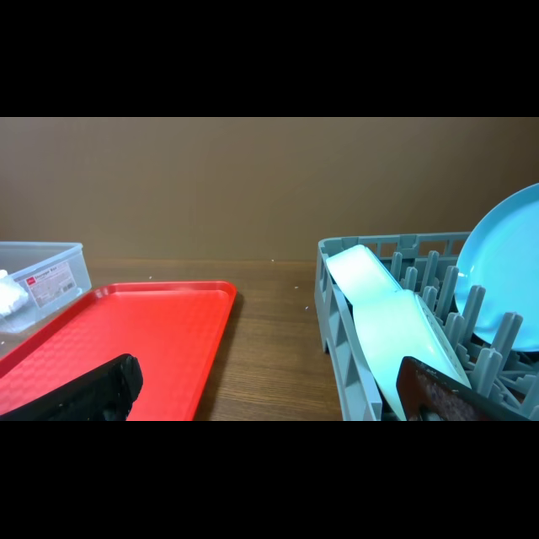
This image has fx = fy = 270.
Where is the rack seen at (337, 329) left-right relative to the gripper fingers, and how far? Close to 70 mm to the right.
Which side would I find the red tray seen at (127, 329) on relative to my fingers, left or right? Left, as far as I can tell.
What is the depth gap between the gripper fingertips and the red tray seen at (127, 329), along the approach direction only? About 283 mm.
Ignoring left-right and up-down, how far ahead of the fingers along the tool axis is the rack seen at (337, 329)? I'd say 154 mm.
